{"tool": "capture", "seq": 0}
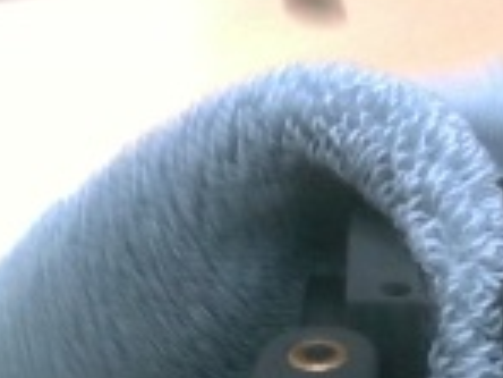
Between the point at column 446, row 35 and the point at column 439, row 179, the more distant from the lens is the point at column 446, row 35.
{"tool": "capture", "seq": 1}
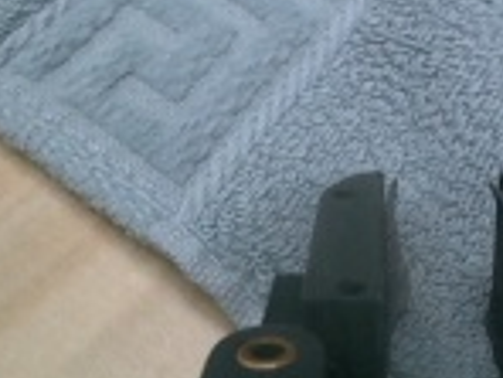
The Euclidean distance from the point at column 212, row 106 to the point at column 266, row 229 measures 25 mm.
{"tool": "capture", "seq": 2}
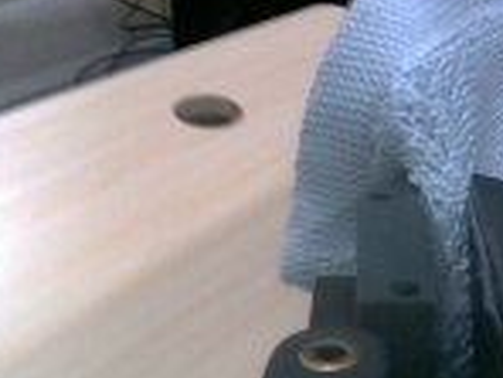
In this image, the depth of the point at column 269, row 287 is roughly 403 mm.
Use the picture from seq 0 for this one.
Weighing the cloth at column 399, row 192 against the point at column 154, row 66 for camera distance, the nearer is the cloth at column 399, row 192.
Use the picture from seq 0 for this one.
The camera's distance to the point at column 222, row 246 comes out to 112 mm.
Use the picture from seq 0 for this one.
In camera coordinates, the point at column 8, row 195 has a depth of 361 mm.
